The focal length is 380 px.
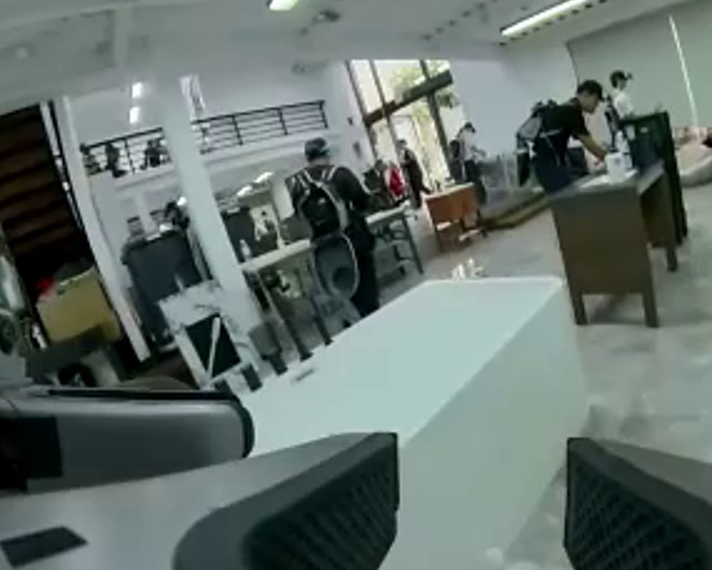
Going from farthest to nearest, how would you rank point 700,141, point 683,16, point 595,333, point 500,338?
point 700,141 > point 683,16 > point 595,333 > point 500,338

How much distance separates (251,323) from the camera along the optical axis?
3452mm

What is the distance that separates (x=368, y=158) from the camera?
200.49 inches

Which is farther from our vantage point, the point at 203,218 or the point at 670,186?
the point at 203,218

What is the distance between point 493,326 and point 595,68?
4.982 meters

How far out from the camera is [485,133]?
491.8 cm

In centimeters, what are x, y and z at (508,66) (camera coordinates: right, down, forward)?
(190.9, -297.4, 431.9)

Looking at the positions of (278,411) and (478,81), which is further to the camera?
(478,81)

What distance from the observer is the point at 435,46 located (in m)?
4.486

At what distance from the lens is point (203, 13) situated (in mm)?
2855

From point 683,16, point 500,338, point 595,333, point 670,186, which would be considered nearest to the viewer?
point 500,338

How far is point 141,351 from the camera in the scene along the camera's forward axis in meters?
3.391

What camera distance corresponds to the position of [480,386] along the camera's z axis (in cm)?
88.0

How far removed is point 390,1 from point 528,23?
1.681m

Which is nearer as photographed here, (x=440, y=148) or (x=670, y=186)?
(x=670, y=186)

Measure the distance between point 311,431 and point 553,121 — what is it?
274.3 cm

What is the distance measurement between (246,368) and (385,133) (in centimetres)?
440.0

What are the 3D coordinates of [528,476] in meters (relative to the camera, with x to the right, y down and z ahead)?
(0.476, 0.584, 0.988)

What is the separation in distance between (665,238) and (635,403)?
4.716 feet

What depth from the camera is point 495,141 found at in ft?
15.870

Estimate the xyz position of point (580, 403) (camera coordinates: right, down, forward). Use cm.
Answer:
(79.4, 45.9, 119.7)

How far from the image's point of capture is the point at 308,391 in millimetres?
1157

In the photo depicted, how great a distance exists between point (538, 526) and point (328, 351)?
0.905 m
